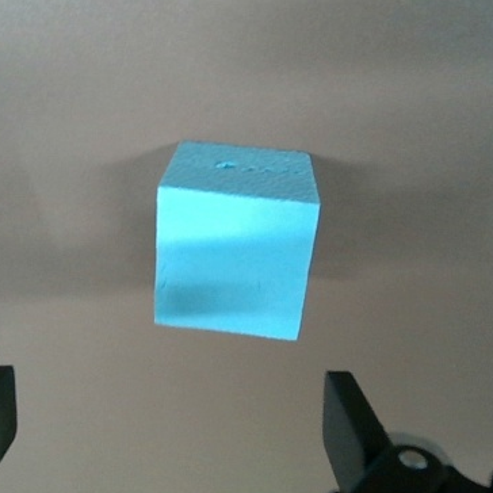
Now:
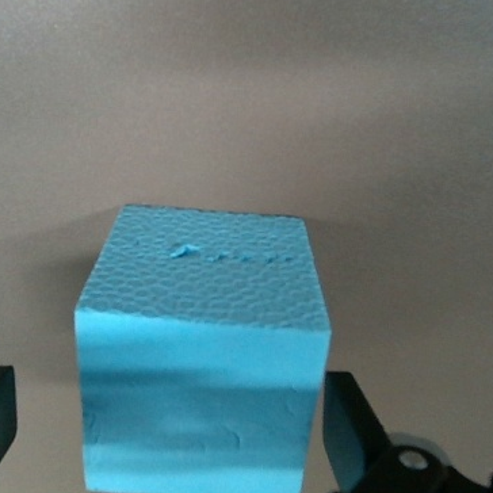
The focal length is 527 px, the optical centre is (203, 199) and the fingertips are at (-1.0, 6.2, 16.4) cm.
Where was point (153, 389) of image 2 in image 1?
[204, 243]
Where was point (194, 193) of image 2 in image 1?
[232, 134]
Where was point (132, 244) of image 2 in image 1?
[190, 160]
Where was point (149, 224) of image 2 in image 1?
[200, 150]
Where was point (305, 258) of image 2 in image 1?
[307, 172]
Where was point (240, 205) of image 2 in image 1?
[263, 143]
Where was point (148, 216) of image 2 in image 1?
[199, 146]
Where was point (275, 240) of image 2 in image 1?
[288, 162]
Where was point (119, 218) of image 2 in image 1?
[179, 147]
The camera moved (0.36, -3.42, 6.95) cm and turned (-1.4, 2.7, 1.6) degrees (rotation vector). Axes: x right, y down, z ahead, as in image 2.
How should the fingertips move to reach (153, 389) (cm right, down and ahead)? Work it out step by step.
Same point in image 1: (204, 243)
Lens distortion: small
Without the rotation = (204, 243) rotated by (1.4, -2.7, -1.6) degrees = (180, 230)
Disparity in y = 230 - 389 = -159 px
Pixels from centre = 230 - 199 = 31 px
Depth = (focal length * move down - pixels from centre * move ahead) / disparity = (527 * (-3.42) - 31 * 6.95) / (-159) = (-1802.34 - 215.45) / (-159) = -2017.79 / (-159) = 12.7 cm
Right of the camera = (x - centre x) * depth / focal length = (153 - 203) * 12.7 / 527 = -1.2 cm
Down from the camera = (y - centre y) * depth / focal length = (389 - 199) * 12.7 / 527 = 4.6 cm
Offset = (right, down, depth) - fingertips = (-1.2, 4.6, 12.7) - (-1.0, 6.2, 16.4) = (-0.2, -1.6, -3.7) cm
If I closed now, would that point be between the fingertips? no
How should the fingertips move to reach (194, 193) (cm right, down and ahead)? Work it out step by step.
Same point in image 1: (232, 134)
Lens distortion: small
Without the rotation = (232, 134) rotated by (1.4, -2.7, -1.6) degrees = (205, 121)
Disparity in y = 121 - 193 = -72 px
Pixels from centre = 121 - 199 = -78 px
Depth = (focal length * move down - pixels from centre * move ahead) / disparity = (527 * (-3.42) - (-78) * 6.95) / (-72) = (-1802.34 - (-542.1)) / (-72) = -1260.24 / (-72) = 17.5 cm
Right of the camera = (x - centre x) * depth / focal length = (194 - 203) * 17.5 / 527 = -0.3 cm
Down from the camera = (y - centre y) * depth / focal length = (193 - 199) * 17.5 / 527 = -0.2 cm
Offset = (right, down, depth) - fingertips = (-0.3, -0.2, 17.5) - (-1.0, 6.2, 16.4) = (0.7, -6.4, 1.1) cm
If I closed now, would that point be between the fingertips? no
